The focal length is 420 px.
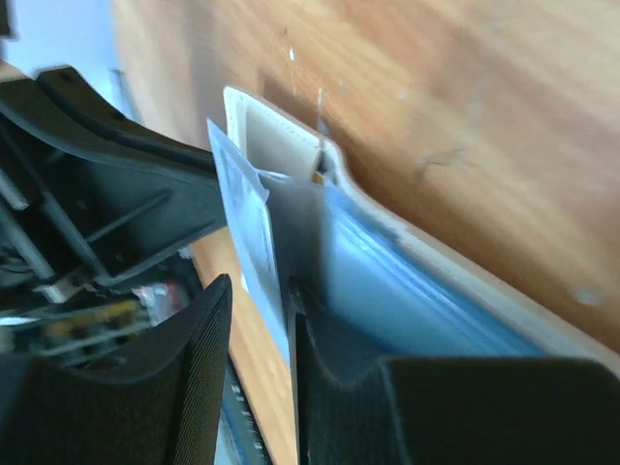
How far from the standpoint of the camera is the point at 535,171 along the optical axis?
72mm

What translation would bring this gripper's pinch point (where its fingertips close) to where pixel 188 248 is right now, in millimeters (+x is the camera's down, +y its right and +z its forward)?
(-4, -95, 232)

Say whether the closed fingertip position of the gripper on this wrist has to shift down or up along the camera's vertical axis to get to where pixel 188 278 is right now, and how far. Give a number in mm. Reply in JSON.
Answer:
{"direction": "down", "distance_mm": 25}

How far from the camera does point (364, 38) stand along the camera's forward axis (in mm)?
100

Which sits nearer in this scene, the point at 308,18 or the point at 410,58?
the point at 410,58

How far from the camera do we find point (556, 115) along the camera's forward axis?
6.6 cm

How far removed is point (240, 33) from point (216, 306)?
113mm

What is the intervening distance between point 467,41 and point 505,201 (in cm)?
2.9

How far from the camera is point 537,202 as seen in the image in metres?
0.072

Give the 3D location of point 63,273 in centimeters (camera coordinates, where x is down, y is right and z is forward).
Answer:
(1.9, -11.4, 18.2)

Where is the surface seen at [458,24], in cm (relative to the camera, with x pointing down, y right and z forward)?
(-3.8, 2.7, 7.7)

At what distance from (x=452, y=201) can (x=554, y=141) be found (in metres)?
0.024

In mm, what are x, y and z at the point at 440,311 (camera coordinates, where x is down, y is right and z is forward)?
(17, 29, 95)

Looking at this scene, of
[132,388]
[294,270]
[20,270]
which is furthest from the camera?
[20,270]

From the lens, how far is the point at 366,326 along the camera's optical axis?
4.65 inches

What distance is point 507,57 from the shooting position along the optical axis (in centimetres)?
7.1

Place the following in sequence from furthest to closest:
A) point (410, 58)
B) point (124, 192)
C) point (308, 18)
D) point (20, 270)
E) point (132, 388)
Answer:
point (20, 270)
point (124, 192)
point (308, 18)
point (410, 58)
point (132, 388)

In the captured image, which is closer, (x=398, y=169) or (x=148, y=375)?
(x=148, y=375)

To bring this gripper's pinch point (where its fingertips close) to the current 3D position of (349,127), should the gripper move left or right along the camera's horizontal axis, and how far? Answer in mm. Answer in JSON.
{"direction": "right", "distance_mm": 29}

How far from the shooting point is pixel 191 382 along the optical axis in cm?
7.6

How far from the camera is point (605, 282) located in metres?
0.066

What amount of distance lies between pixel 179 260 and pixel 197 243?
70 mm

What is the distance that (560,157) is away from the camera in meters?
0.067

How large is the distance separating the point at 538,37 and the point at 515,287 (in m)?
0.043

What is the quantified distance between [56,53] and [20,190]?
1.565 ft

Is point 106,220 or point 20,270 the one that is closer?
point 106,220

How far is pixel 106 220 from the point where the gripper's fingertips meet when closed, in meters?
0.089
